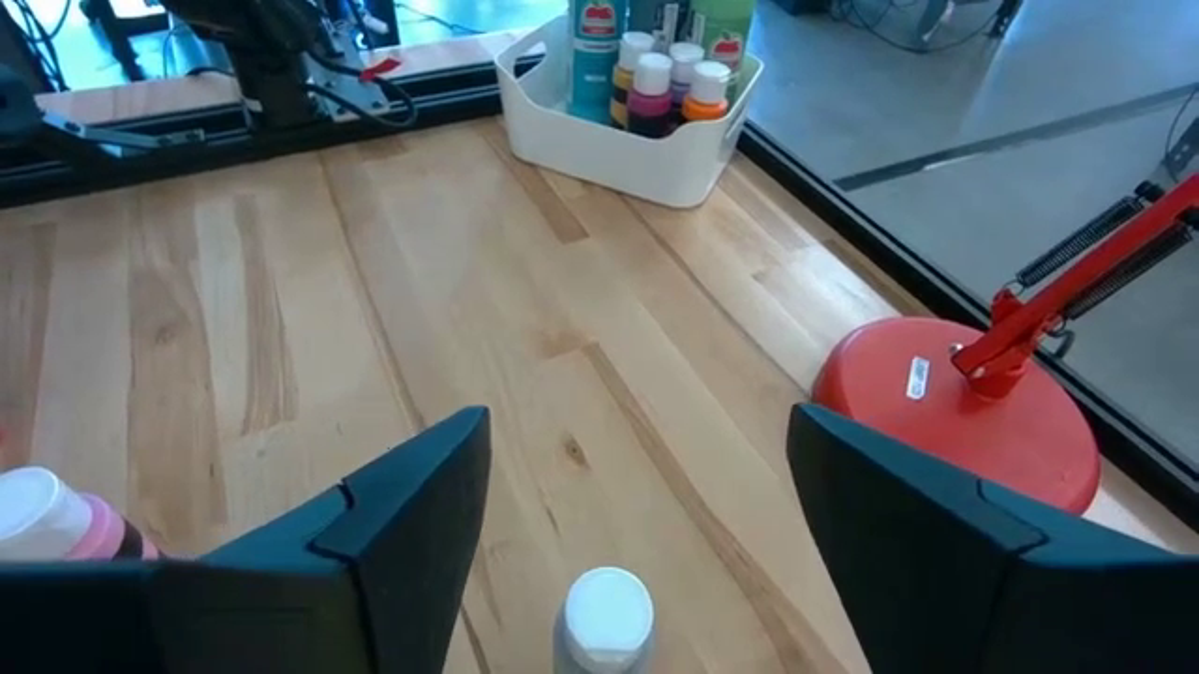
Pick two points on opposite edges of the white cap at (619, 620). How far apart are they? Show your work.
Real span ≈ 2.6 cm
Edge pixels: (564, 620), (652, 620)
Apparent span = 652 - 564 = 88 px
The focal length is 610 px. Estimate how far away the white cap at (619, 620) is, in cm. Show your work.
Depth = focal length * real span / apparent span = 610 * 2.6 / 88 = 18.0 cm
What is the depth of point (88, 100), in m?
0.56
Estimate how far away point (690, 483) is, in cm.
32.4
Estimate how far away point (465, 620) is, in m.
0.27
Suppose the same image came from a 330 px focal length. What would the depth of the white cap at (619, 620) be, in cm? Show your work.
Depth = focal length * real span / apparent span = 330 * 2.6 / 88 = 9.8 cm
